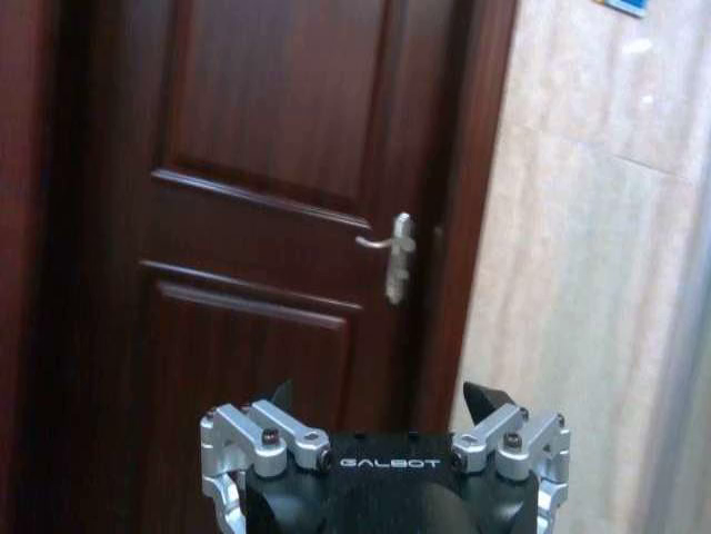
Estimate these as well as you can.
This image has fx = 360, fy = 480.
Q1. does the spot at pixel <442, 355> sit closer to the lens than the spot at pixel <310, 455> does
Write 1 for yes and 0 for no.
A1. 0

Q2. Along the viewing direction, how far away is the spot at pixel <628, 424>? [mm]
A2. 757 millimeters

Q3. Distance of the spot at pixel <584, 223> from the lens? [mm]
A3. 698 millimeters

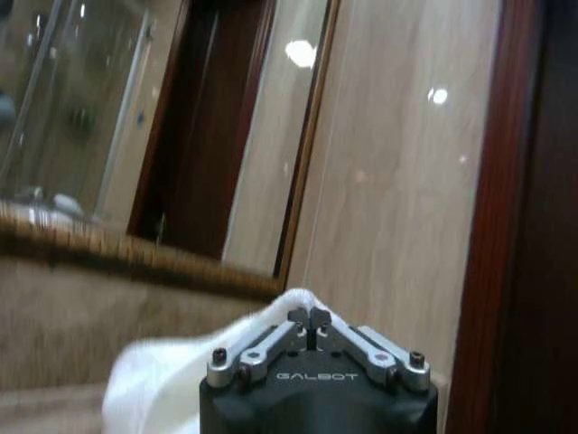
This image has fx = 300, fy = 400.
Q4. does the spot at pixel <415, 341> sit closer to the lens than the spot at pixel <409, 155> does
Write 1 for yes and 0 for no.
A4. 1

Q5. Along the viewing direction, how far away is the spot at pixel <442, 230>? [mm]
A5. 609 millimeters

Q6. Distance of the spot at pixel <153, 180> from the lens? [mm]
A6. 1402 millimeters

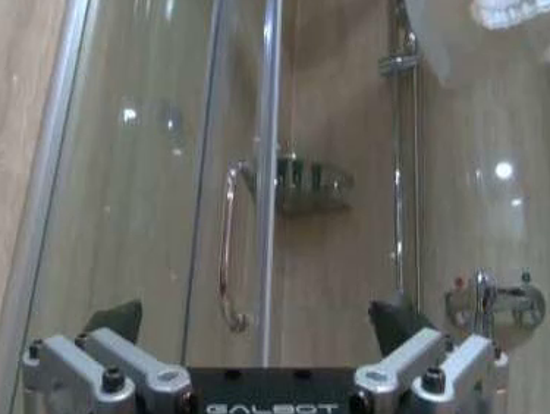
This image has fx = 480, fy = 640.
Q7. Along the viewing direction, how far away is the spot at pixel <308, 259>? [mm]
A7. 1433 millimeters

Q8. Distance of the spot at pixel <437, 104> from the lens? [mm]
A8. 1316 millimeters

